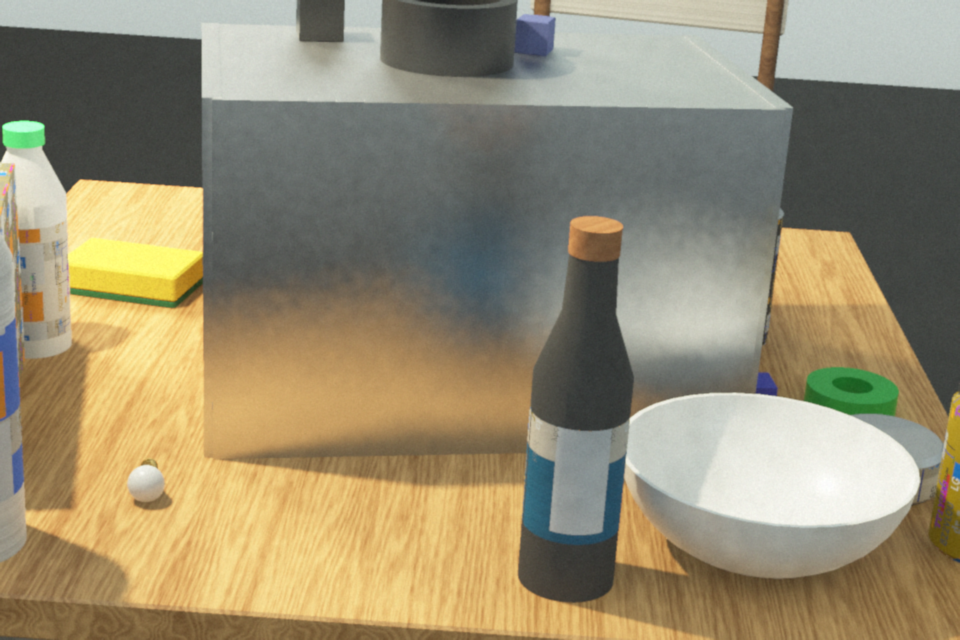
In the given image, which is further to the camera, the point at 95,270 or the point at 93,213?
the point at 93,213

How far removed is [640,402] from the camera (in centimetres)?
116.9

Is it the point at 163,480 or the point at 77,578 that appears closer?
the point at 77,578

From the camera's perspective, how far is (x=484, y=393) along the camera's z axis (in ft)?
3.76

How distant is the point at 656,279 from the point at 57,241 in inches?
18.37

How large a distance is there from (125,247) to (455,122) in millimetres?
481

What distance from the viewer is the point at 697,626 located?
96.6 centimetres

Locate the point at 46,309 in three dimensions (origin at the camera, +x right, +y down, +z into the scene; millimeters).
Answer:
(-338, -8, 1265)

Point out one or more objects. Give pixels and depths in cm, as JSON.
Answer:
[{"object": "bulb", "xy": [146, 481], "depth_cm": 105.6}]

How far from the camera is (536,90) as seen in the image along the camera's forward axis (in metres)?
1.11

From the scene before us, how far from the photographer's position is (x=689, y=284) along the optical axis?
1140 mm

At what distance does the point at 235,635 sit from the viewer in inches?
37.71

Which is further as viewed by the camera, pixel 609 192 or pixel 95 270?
pixel 95 270

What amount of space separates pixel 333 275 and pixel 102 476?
0.21 meters

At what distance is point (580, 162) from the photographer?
3.587 ft

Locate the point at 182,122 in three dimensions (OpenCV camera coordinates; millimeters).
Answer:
(-834, -554, 4552)

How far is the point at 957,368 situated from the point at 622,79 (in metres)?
2.22

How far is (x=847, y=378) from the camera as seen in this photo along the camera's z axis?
128.7 cm
